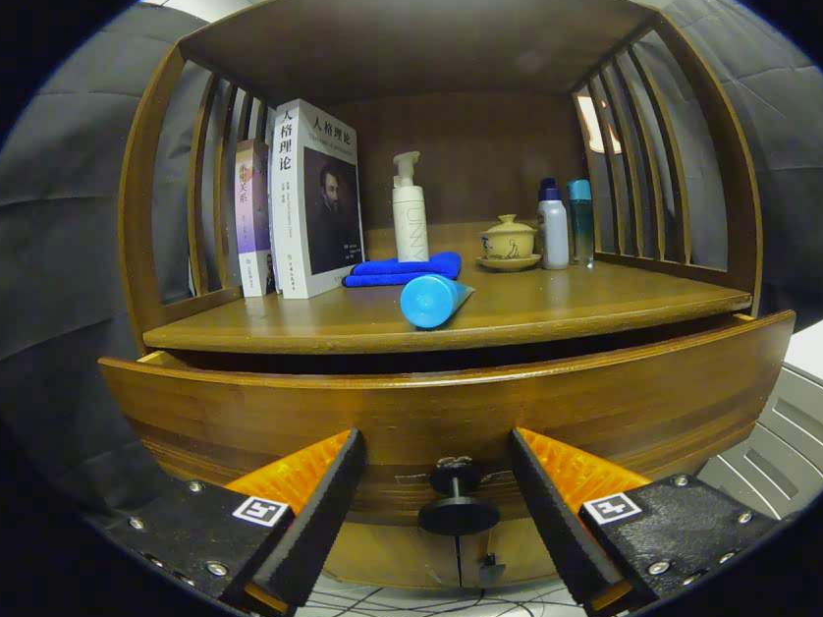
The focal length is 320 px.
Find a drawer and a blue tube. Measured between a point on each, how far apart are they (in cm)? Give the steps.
Drawer: at (445, 402), depth ≈ 13.7 cm
Blue tube: at (434, 299), depth ≈ 18.4 cm
Gap across the image ≈ 5.3 cm
Depth gap = 18.4 - 13.7 = 4.7 cm
Distance = √(gap across the image² + depth gap²) = √(5.3² + 4.7²) = 7.1 cm
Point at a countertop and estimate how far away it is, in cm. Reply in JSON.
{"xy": [564, 309], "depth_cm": 20.8}
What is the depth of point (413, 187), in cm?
40.6
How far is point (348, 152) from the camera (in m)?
0.414
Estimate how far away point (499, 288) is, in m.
0.309
